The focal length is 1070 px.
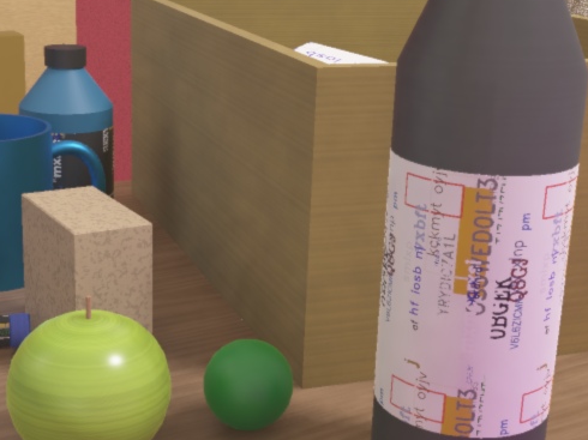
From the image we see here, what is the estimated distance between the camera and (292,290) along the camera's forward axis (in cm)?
56.6

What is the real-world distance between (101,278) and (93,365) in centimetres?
10.9

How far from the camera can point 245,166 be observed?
0.625 m

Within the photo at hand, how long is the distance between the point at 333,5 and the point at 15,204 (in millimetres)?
376

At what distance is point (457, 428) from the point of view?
43.6cm

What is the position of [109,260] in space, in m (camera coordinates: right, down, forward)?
(-0.095, 0.021, 0.551)

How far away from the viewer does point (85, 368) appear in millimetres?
446

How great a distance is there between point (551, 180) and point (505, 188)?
0.77 inches

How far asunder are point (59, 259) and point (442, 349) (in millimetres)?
227

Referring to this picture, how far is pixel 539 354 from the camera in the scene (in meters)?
0.436

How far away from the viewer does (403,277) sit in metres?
0.434

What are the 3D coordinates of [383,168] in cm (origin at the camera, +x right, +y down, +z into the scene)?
(4.5, -2.6, 54.2)

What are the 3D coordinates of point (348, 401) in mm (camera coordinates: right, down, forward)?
(28, 93, 552)

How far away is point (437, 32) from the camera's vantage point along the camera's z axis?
16.05 inches

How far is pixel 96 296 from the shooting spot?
55.2 centimetres

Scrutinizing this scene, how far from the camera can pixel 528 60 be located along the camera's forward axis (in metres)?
0.396
